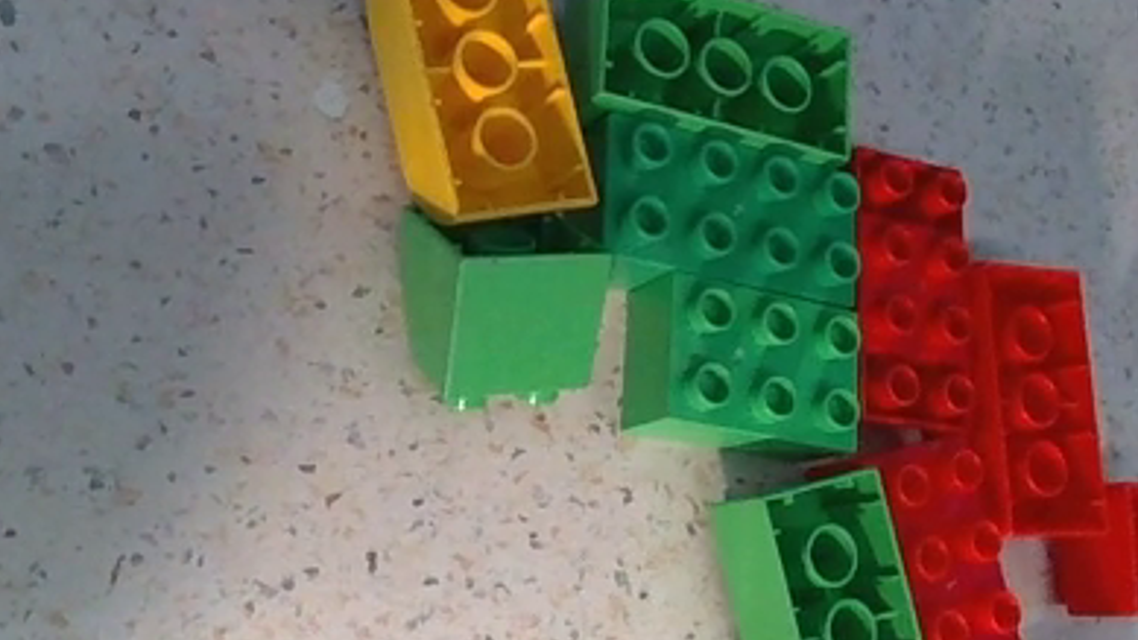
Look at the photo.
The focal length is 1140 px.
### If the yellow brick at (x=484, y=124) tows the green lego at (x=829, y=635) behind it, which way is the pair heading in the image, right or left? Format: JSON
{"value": "left"}

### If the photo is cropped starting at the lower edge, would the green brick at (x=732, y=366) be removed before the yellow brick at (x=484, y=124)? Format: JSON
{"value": "yes"}

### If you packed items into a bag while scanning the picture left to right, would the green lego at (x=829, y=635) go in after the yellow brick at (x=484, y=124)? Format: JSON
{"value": "yes"}

